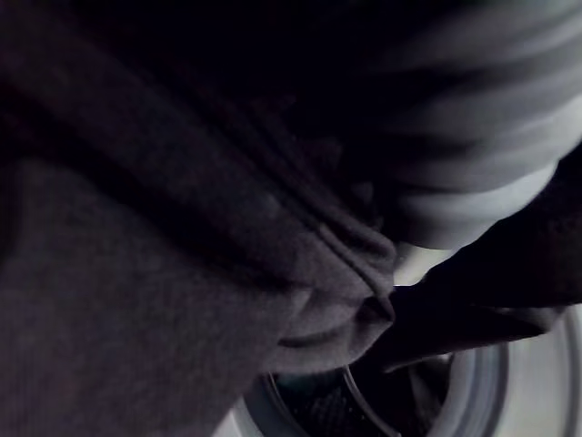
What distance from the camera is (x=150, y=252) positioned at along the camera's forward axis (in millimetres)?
68

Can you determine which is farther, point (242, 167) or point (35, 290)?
point (242, 167)

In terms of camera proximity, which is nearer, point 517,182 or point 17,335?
point 17,335

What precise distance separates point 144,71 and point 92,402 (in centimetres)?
7.3

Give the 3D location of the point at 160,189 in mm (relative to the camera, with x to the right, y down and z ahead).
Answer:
(-33, -9, 66)

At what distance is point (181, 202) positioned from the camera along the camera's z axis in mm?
69

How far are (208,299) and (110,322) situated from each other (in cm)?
2.2

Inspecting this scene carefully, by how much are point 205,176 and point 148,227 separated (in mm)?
19

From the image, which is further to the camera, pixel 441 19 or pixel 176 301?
pixel 176 301

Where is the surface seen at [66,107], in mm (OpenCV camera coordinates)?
(-46, -24, 55)

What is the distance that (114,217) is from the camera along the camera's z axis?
0.064m

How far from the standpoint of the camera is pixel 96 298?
0.201ft

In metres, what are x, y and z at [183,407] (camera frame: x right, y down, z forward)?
(-0.028, 0.044, 0.068)

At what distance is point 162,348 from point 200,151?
49 mm

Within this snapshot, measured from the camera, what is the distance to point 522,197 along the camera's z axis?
80 mm

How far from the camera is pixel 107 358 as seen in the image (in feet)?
0.200

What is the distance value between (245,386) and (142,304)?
0.110 ft

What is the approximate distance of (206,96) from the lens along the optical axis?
0.228ft

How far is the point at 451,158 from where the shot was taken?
0.228 feet

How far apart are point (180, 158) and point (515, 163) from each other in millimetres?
82

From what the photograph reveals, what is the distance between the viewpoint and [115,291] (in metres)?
0.064
